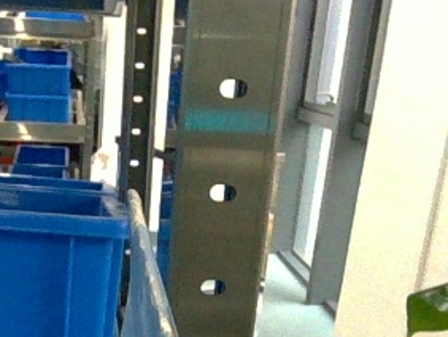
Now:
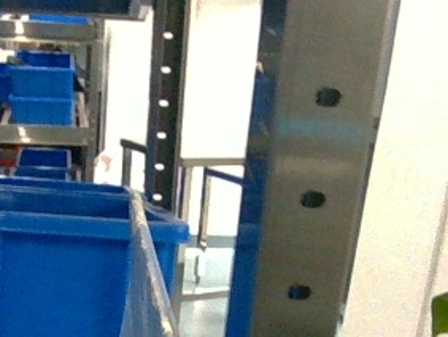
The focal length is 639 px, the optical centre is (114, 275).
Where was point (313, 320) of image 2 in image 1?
[229, 314]
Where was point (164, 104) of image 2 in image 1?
[138, 100]
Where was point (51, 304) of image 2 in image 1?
out of view
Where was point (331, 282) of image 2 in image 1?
[244, 276]
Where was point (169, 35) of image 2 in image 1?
[142, 31]
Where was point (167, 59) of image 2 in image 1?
[140, 55]
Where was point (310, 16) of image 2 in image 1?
[214, 7]
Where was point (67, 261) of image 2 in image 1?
[8, 256]
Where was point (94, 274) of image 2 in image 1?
[35, 268]
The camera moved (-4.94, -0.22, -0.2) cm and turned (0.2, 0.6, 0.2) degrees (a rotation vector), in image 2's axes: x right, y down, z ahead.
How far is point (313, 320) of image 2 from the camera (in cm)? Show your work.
In image 1: (229, 314)
Lens distortion: small
Without the rotation = (229, 314) rotated by (-0.2, -0.6, -0.2) degrees = (222, 316)
Disparity in x = 222 − 313 = -91 px
Pixels from centre = 222 − 114 = 108 px
Depth = (focal length × move right − pixels from centre × move ahead) ÷ disparity = (639 × (-4.94) − 108 × (-0.2)) ÷ (-91) = (-3156.66 − (-21.6)) ÷ (-91) = -3135.06 ÷ (-91) = 34.5 cm
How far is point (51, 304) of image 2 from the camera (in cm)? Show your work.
In image 1: out of view, so can't triangulate
Depth by eye ≈ 49.0 cm
